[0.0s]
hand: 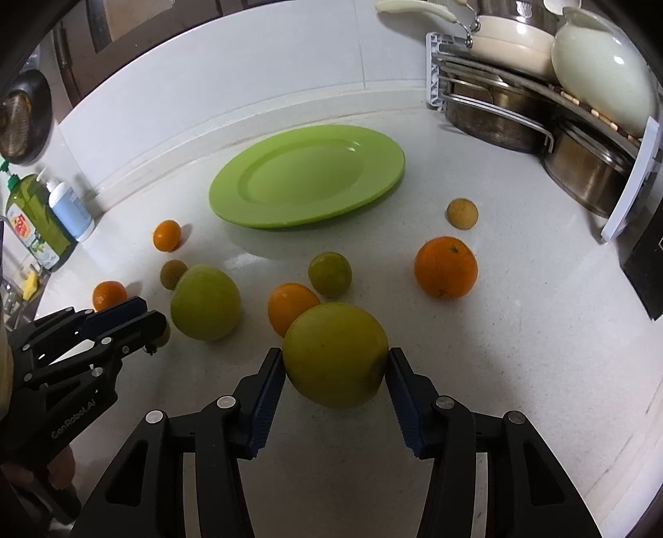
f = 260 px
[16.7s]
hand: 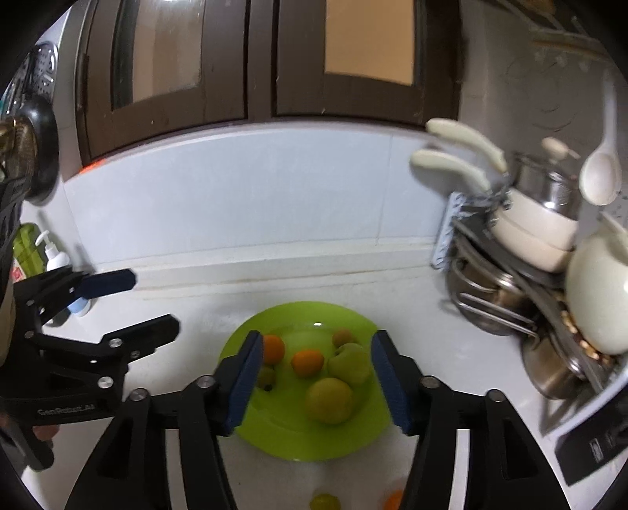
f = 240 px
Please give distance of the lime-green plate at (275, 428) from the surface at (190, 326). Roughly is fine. It's about 21 centimetres.
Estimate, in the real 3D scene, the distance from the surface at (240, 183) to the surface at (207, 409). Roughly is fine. It's about 33 centimetres.
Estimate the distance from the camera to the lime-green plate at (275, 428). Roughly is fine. About 21 centimetres from the camera.
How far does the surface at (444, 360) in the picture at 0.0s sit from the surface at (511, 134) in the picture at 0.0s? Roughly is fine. 36 centimetres or so.
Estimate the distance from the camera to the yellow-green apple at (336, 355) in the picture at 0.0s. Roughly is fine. I'd say 10 centimetres.
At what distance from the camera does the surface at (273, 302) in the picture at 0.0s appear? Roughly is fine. I'd say 15 centimetres.
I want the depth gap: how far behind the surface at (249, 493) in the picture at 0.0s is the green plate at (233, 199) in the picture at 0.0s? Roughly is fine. It's 14 centimetres farther away.
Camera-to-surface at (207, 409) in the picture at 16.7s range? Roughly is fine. I'd estimate 7 centimetres.
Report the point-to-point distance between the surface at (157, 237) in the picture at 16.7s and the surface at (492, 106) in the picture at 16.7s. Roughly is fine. About 65 centimetres apart.
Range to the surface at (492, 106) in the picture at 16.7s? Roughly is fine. The camera is 28 centimetres from the surface at (492, 106) in the picture at 16.7s.
